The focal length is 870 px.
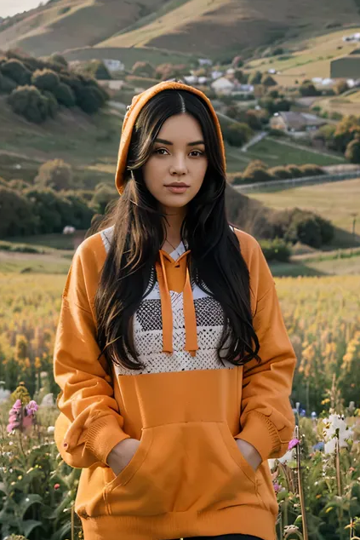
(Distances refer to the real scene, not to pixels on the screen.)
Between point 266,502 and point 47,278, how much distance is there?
4924 mm

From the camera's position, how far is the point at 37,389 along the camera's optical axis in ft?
16.2

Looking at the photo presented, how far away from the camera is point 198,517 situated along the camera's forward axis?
193 cm

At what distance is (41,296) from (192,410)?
442 cm

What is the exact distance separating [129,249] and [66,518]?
1.64 metres

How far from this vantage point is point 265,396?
6.78 feet

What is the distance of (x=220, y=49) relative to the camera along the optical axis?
26.5 feet

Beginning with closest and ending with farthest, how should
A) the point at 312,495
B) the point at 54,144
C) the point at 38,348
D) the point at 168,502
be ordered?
the point at 168,502 < the point at 312,495 < the point at 38,348 < the point at 54,144

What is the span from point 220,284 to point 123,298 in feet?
0.77

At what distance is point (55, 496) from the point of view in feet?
11.3

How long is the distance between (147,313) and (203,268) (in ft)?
0.58

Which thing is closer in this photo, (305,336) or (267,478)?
(267,478)

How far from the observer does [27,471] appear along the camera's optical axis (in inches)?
134

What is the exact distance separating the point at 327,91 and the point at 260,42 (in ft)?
2.57

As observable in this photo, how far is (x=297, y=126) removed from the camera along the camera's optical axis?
26.3 ft

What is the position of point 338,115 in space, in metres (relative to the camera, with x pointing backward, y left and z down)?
(-7.90, -1.45, -1.41)

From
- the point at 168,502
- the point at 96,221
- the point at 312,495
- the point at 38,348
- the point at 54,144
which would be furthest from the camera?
the point at 54,144

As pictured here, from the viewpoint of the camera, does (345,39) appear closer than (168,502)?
No

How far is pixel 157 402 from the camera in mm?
1960

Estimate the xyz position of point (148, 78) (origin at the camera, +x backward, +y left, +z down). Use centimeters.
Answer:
(-790, 29, -174)

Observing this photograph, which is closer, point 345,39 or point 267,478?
point 267,478

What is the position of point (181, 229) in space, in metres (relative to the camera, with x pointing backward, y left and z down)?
(-2.17, 0.00, -0.10)

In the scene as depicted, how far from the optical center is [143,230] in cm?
210
